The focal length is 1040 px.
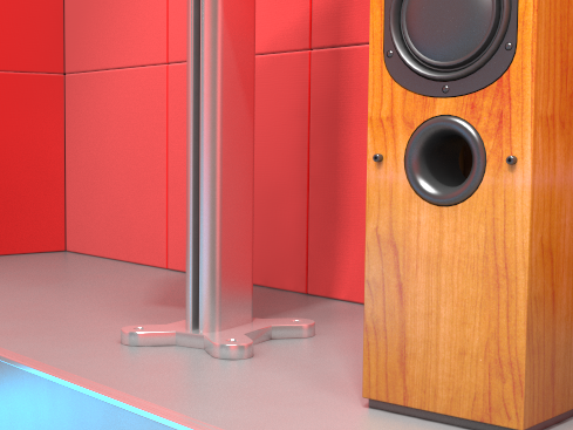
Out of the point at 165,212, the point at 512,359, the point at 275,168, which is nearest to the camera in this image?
the point at 512,359

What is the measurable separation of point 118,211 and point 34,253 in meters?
0.33

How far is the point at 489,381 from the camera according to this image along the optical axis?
1156 millimetres

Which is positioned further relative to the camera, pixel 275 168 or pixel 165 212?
pixel 165 212

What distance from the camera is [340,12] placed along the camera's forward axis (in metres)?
2.06

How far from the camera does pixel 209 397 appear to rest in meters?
1.29

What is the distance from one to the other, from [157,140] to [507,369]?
5.07 feet

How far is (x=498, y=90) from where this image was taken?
3.72 ft

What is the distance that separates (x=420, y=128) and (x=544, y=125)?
0.13m

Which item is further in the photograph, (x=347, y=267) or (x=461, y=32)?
(x=347, y=267)

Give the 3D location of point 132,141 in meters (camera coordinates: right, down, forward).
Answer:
(-0.39, -0.19, 2.62)

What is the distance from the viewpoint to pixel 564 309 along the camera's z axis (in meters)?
1.20

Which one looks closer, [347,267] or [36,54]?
[347,267]

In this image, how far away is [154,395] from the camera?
129 centimetres

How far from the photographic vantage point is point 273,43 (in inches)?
87.0

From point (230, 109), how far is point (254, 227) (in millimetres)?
698

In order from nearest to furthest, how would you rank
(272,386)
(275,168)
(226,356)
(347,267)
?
1. (272,386)
2. (226,356)
3. (347,267)
4. (275,168)

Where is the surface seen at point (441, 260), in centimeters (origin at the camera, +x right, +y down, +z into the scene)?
(17, 5, 118)

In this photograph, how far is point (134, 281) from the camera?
7.58ft

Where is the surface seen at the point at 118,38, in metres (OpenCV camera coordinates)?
(-0.43, -0.46, 2.65)

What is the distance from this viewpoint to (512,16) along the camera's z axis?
3.67 ft

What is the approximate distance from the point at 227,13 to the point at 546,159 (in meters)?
0.63

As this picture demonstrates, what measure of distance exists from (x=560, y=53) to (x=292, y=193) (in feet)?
3.53
